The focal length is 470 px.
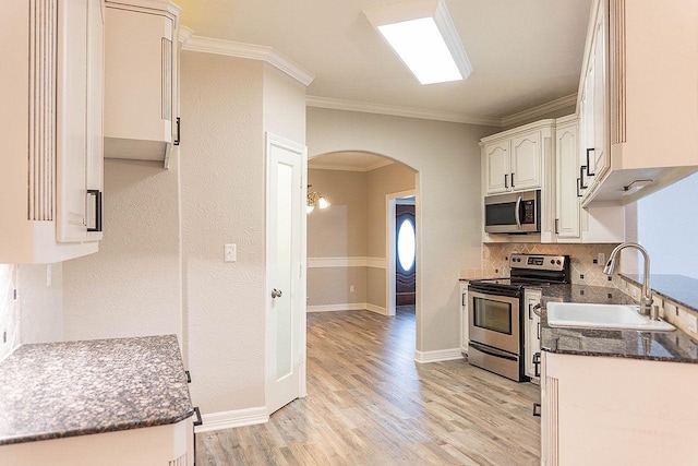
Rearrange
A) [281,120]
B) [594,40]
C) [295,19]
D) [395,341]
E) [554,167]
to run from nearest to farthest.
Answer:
[594,40] → [295,19] → [281,120] → [554,167] → [395,341]

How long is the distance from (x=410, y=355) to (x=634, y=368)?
363 cm

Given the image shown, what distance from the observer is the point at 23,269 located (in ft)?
6.06

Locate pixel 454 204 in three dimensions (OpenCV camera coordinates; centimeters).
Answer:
(112, -30, 503)

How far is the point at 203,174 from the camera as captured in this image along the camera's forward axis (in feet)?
10.4

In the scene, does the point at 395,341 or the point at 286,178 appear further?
the point at 395,341

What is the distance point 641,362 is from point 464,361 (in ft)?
10.7

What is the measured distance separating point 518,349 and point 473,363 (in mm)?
660

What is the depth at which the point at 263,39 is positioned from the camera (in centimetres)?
312

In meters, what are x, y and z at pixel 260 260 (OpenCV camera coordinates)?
(-0.62, 0.19, 3.31)

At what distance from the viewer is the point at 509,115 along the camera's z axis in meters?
4.99

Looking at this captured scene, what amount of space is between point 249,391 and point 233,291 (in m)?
0.71

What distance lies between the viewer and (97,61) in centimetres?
159

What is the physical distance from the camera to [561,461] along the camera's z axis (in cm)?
186

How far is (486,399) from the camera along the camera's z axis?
12.3ft

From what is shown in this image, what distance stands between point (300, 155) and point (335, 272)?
495 centimetres

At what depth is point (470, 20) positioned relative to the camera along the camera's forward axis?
284cm

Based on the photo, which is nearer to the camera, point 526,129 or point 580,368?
point 580,368

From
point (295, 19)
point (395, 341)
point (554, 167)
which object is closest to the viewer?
point (295, 19)

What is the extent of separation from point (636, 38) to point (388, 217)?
6.47m

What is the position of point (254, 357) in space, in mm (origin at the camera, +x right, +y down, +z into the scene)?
(-661, 871, 3299)

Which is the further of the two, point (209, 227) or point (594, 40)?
point (209, 227)

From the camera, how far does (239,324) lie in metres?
3.26
